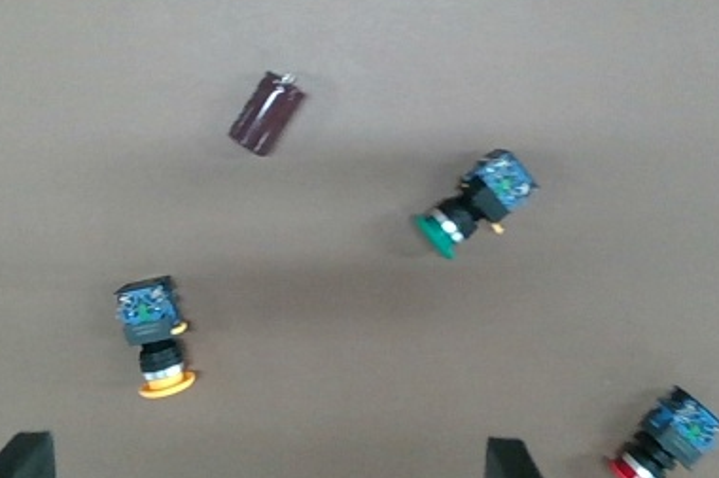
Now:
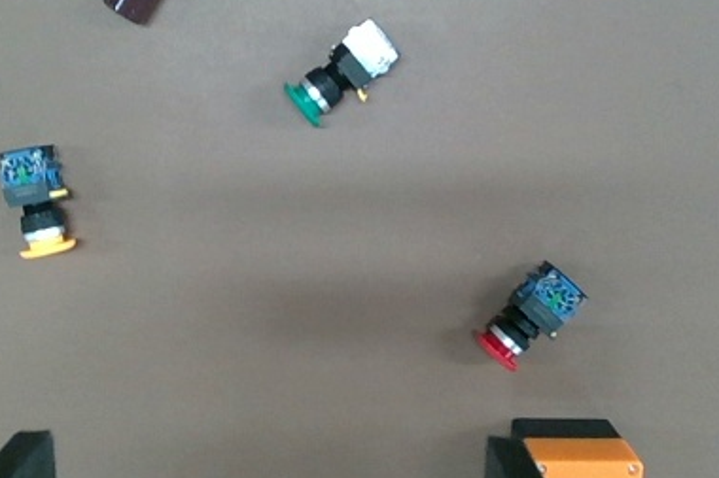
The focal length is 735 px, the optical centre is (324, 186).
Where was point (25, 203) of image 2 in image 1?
[145, 341]
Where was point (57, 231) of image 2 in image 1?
[178, 369]
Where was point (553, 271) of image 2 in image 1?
[689, 400]
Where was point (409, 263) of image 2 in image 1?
[537, 390]
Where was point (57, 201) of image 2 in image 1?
[177, 336]
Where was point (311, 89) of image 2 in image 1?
[445, 222]
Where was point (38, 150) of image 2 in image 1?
[158, 284]
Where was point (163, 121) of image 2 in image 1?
[285, 252]
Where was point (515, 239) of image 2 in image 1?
[646, 364]
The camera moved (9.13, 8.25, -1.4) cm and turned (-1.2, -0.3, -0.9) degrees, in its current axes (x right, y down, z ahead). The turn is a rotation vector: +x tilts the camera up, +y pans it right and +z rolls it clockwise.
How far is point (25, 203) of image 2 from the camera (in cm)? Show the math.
Match in image 1: (145, 341)
Lens distortion: small
With the camera's turn undone = (145, 341) rotated by (1.2, 0.3, 0.9) degrees = (148, 322)
Disparity in x = 148 − 25 = 123 px
Pixels from centre = 148 − 324 = -176 px
Depth = (focal length × move right − pixels from centre × move ahead) ÷ disparity = (735 × 9.13 − (-176) × (-1.4)) ÷ 123 = (6710.55 − 246.4) ÷ 123 = 6464.15 ÷ 123 = 52.6 cm
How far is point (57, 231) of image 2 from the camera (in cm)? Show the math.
Match in image 1: (178, 369)
Lens distortion: small
With the camera's turn undone = (178, 369) rotated by (1.2, 0.3, 0.9) degrees = (180, 350)
Disparity in x = 180 − 57 = 123 px
Pixels from centre = 180 − 324 = -144 px
Depth = (focal length × move right − pixels from centre × move ahead) ÷ disparity = (735 × 9.13 − (-144) × (-1.4)) ÷ 123 = (6710.55 − 201.6) ÷ 123 = 6508.95 ÷ 123 = 52.9 cm
